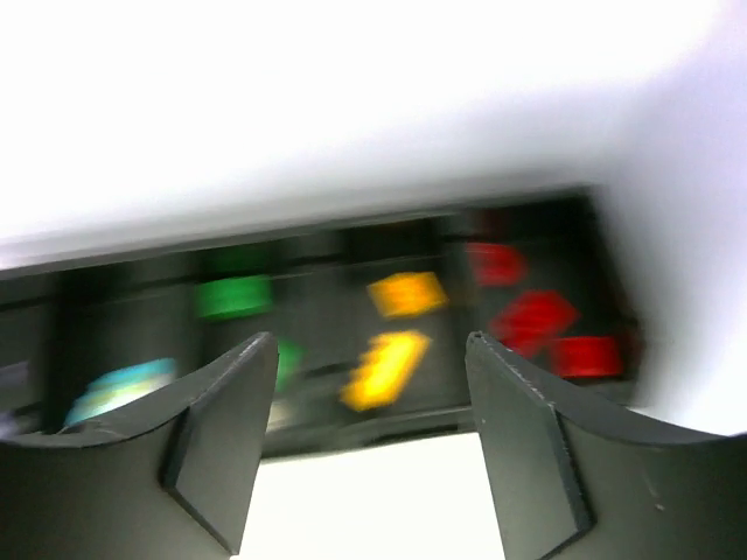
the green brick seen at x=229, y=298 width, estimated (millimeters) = 35
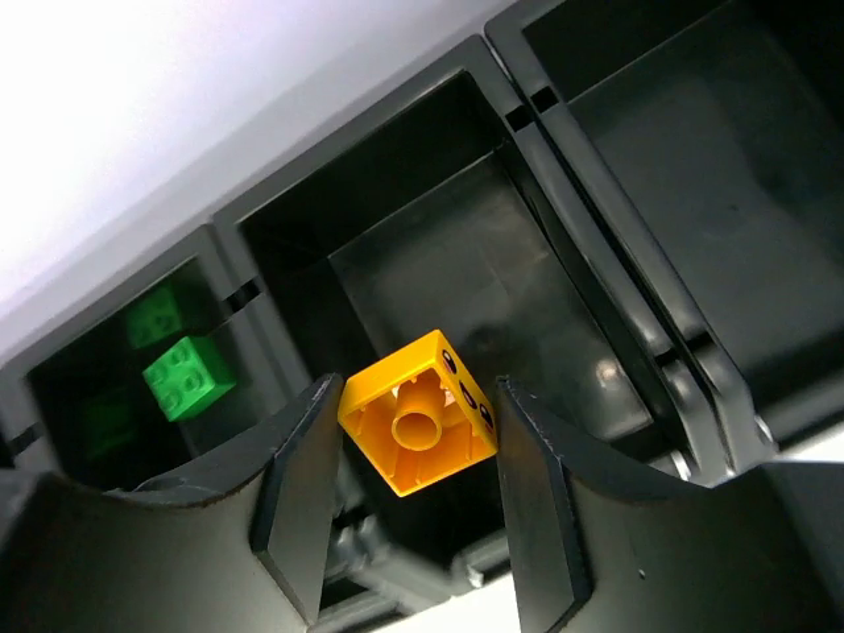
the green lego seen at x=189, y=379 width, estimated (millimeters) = 38
